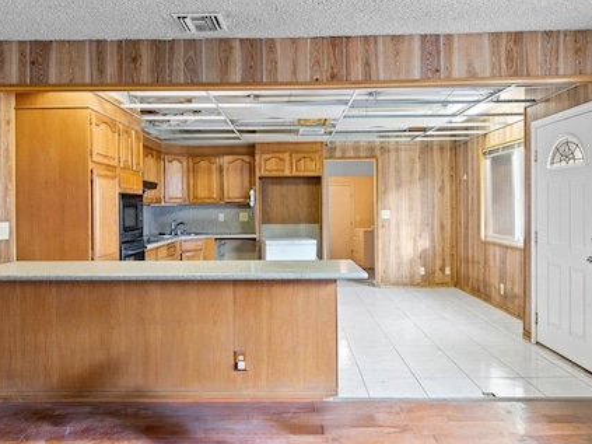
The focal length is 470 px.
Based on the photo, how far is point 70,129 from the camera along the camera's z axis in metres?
3.97

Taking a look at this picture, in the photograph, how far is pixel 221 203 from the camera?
24.2 ft

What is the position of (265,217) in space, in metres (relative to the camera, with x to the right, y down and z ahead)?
(-0.50, -0.07, 7.63)

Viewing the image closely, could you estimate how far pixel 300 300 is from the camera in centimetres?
317

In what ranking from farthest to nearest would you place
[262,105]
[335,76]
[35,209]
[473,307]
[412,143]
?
[412,143]
[473,307]
[262,105]
[35,209]
[335,76]

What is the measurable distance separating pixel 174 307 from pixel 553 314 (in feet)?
10.4

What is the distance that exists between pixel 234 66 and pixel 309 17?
621mm

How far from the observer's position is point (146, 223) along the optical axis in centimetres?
707

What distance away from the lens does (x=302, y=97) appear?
4482 millimetres

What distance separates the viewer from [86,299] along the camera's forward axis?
3160 millimetres

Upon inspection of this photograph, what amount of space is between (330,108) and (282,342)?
106 inches

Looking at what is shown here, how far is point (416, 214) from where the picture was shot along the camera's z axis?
747 centimetres

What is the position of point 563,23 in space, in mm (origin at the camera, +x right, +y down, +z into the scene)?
(1662, -1237, 2963)

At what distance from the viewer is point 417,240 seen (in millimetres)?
7490

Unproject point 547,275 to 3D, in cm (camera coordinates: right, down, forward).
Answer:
(219, 46, 417)

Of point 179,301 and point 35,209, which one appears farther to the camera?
point 35,209

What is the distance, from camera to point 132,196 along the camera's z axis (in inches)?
197

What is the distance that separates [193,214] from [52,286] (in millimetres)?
4491

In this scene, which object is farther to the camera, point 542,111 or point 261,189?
point 261,189

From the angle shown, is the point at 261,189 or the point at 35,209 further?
the point at 261,189

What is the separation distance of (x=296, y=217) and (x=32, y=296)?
4882 millimetres

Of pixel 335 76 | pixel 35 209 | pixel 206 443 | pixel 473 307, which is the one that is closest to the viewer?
pixel 206 443

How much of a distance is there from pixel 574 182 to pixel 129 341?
352cm
